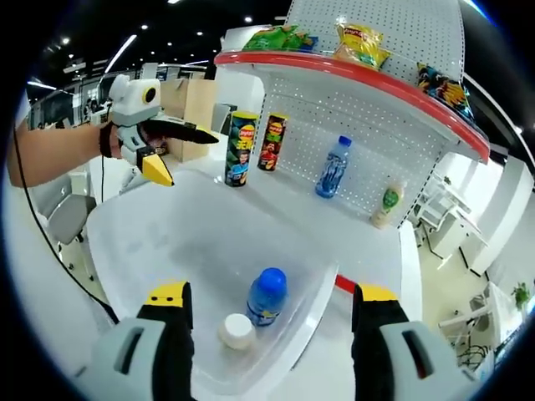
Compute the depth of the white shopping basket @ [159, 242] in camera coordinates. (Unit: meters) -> 0.392 m
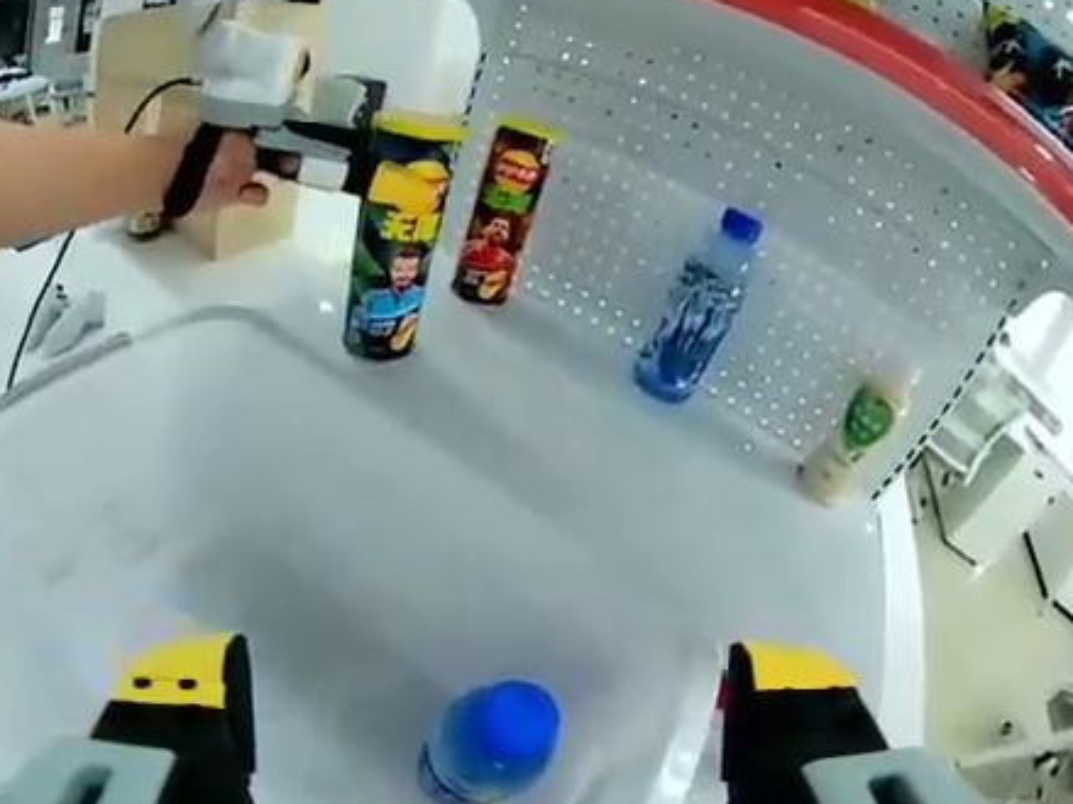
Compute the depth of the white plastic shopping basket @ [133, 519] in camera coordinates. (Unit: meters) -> 0.335 m
